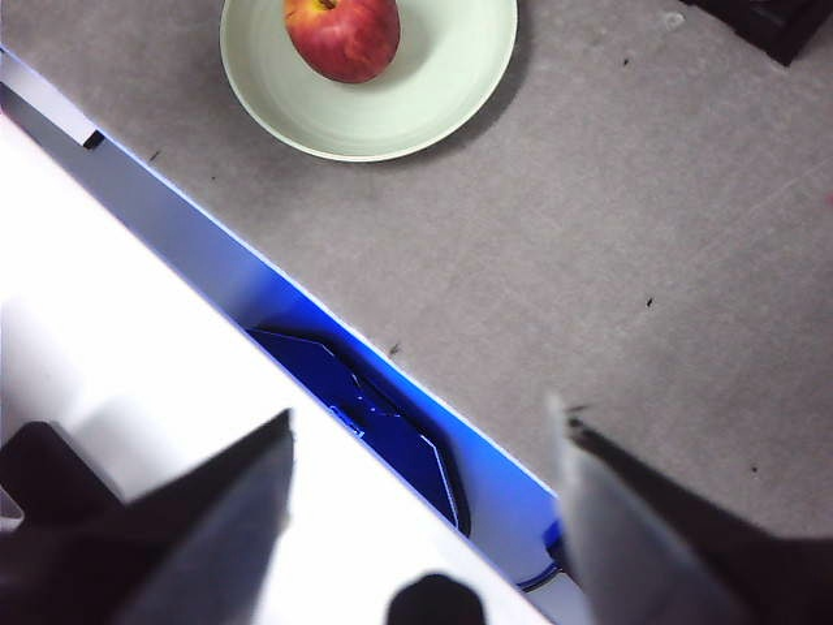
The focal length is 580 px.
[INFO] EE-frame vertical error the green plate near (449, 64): Up by 84 mm.
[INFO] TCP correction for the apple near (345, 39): Left by 47 mm; up by 96 mm.
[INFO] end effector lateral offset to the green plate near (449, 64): Right by 16 mm.
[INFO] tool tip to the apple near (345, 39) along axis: 269 mm.
